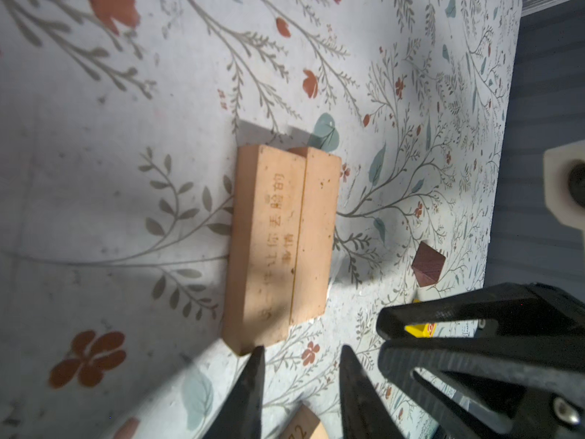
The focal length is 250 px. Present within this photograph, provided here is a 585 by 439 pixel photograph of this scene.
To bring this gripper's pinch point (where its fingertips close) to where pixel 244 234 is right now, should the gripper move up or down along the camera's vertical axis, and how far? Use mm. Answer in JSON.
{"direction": "up", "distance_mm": 46}

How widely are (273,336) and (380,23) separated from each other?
0.182 meters

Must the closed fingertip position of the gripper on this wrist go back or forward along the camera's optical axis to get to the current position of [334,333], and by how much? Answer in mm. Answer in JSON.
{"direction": "forward", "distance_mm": 66}

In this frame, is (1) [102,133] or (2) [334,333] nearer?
(1) [102,133]

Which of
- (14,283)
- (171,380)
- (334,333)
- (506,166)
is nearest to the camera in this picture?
(14,283)

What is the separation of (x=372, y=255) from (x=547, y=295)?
95mm

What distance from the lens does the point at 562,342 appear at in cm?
9.1

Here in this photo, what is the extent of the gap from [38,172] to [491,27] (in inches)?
19.84

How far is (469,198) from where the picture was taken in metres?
0.359

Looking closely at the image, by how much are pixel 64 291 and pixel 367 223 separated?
15.4cm

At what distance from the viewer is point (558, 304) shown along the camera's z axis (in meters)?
0.116

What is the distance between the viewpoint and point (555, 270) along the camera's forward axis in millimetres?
466

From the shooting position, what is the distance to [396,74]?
175 millimetres

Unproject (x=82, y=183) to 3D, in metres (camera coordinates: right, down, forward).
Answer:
(-0.057, -0.009, 0.070)

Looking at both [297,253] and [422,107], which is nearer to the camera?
[297,253]

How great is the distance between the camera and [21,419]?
67mm

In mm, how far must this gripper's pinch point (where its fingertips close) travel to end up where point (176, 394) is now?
47

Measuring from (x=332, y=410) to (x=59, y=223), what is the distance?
182 millimetres

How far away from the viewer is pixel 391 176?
0.619 ft

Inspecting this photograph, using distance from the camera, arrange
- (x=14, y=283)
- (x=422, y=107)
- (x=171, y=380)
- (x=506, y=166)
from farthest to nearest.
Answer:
(x=506, y=166), (x=422, y=107), (x=171, y=380), (x=14, y=283)

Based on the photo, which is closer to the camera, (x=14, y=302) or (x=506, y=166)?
(x=14, y=302)

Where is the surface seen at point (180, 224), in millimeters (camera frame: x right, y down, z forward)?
(-39, 2, 88)

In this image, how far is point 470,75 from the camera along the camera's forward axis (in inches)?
11.61

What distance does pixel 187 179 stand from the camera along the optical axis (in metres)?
0.088

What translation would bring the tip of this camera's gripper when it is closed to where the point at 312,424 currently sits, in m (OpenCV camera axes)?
(0.008, 0.054, 0.041)

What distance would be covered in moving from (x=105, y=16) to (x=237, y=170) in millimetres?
53

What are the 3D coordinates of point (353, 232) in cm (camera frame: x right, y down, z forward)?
(4.0, 0.8, 16.1)
